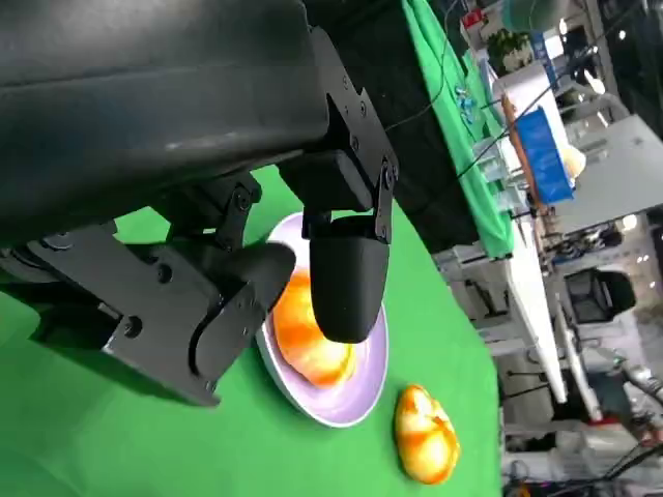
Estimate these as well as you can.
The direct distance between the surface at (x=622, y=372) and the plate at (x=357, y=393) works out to 284 centimetres.
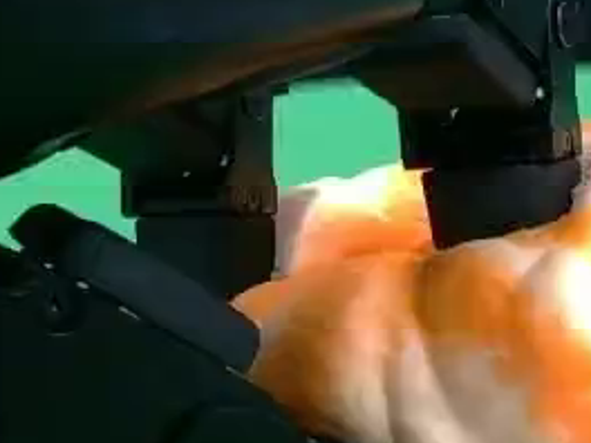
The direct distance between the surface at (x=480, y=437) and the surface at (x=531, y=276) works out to 2 centimetres.
